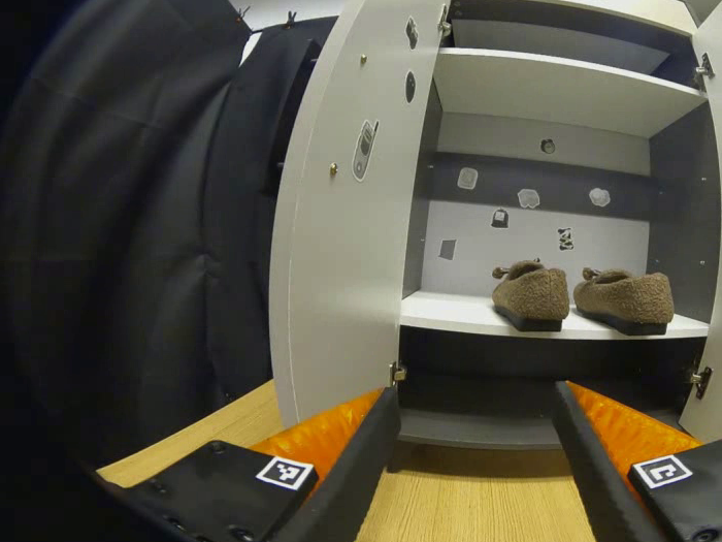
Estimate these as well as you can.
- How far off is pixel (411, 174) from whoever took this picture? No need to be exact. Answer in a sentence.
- Pixel (411, 174) lies at roughly 369 mm from the camera.
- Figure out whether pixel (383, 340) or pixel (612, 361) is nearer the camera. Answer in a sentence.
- Pixel (612, 361) and pixel (383, 340) differ in depth, and the closer of them is pixel (383, 340).
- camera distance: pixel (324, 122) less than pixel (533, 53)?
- Yes.
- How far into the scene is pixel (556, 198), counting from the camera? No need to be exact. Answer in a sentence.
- Pixel (556, 198) is at a depth of 556 mm.
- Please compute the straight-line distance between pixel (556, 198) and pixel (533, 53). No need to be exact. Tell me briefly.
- Straight-line distance, pixel (556, 198) to pixel (533, 53): 371 mm.
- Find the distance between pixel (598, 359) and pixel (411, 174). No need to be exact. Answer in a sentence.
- The real-world distance between pixel (598, 359) and pixel (411, 174) is approximately 602 mm.
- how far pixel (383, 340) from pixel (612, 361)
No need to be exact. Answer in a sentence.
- Measured point to point, pixel (383, 340) and pixel (612, 361) are 566 mm apart.
